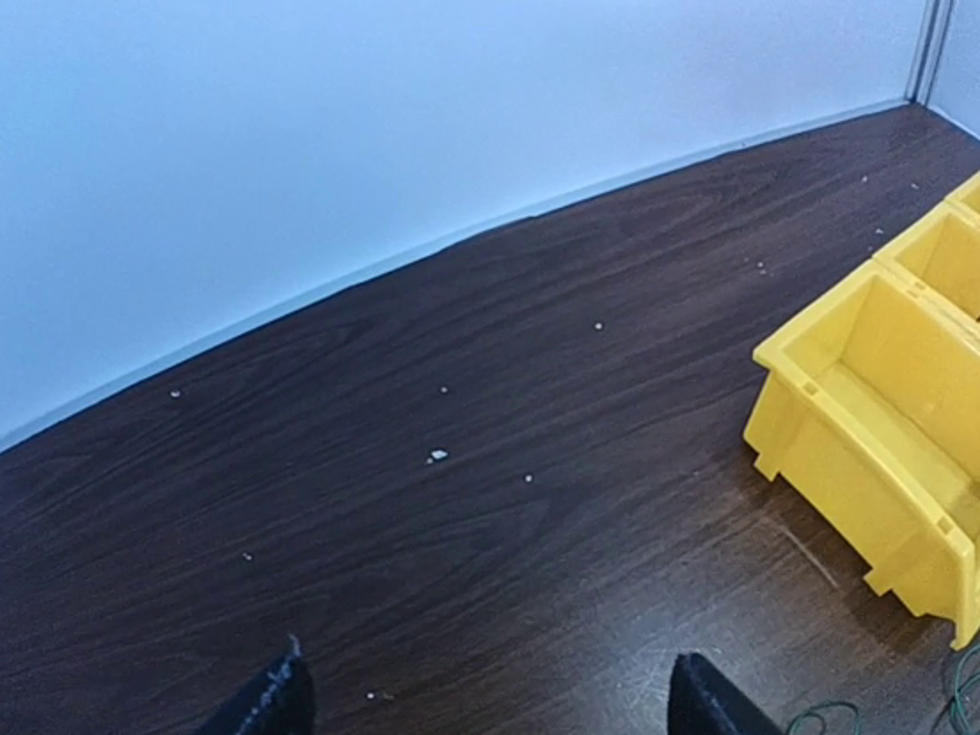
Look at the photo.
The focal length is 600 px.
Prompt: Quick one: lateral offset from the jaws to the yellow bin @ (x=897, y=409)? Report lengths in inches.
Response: 10.1 in right

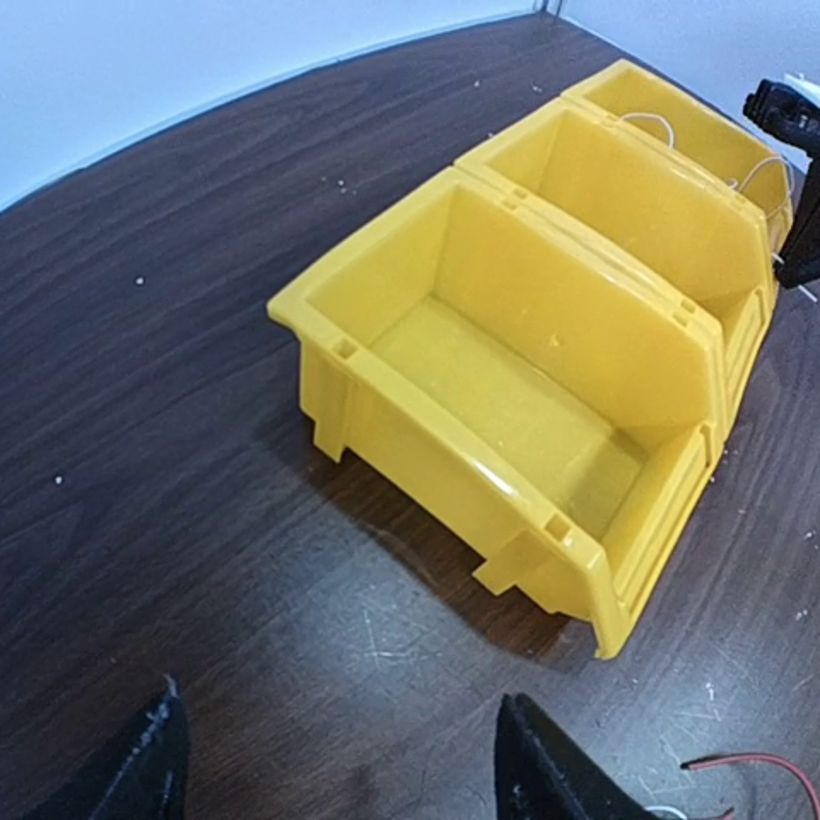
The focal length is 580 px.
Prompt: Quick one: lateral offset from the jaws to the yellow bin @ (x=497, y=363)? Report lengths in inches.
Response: 3.1 in right

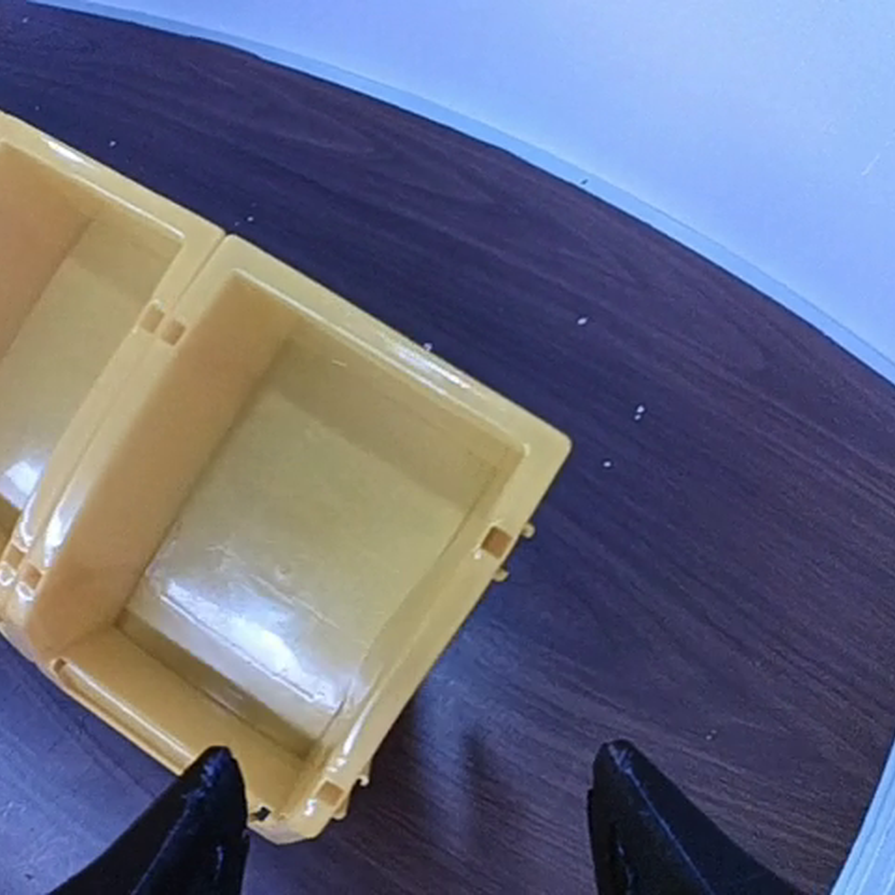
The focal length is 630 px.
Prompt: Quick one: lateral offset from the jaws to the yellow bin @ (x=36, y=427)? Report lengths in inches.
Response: 5.6 in left

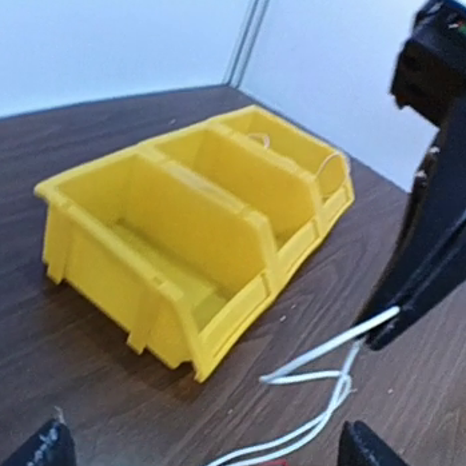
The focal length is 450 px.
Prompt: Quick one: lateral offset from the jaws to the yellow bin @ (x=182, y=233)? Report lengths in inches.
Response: 0.8 in left

